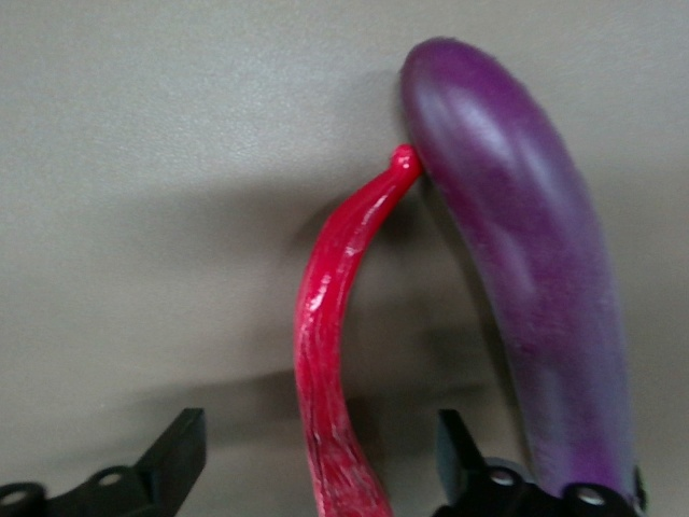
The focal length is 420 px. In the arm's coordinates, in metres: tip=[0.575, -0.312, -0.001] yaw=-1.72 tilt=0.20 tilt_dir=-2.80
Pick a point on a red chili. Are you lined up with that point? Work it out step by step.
Red chili: pixel (348, 490)
Where the gripper would land: (321, 420)
Gap right in the picture ≈ 0.009 m
Gap up in the picture ≈ -0.021 m
Picture right, in the arm's axes = (cos(yaw), sin(yaw)) = (cos(-1.72), sin(-1.72)) = (-0.149, -0.989)
Picture up, in the arm's axes = (-sin(yaw), cos(yaw)) = (0.989, -0.149)
Move = gap right · picture right + gap up · picture up = 0.009 · (-0.149, -0.989) + (-0.021) · (0.989, -0.149) = (-0.022, -0.006) m
New position = tip + move = (0.575, -0.312) + (-0.022, -0.006) = (0.553, -0.318) m
Length of the move = √((-0.022)² + (-0.006)²) = 0.023 m
Lined up (within 0.02 m)? 0.023 ≥ 0.02, so no
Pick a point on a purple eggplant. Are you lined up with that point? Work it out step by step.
Purple eggplant: pixel (493, 155)
Where the gripper would land: (321, 420)
Gap right in the picture ≈ 0.054 m
Gap up in the picture ≈ 0.100 m
Picture right, in the arm's axes = (cos(yaw), sin(yaw)) = (cos(-1.72), sin(-1.72)) = (-0.149, -0.989)
Picture up, in the arm's axes = (-sin(yaw), cos(yaw)) = (0.989, -0.149)
Move = gap right · picture right + gap up · picture up = 0.054 · (-0.149, -0.989) + 0.100 · (0.989, -0.149) = (0.091, -0.068) m
New position = tip + move = (0.575, -0.312) + (0.091, -0.068) = (0.666, -0.380) m
Length of the move = √(0.091² + (-0.068)²) = 0.114 m
Lined up (within 0.02 m)? 0.114 ≥ 0.02, so no
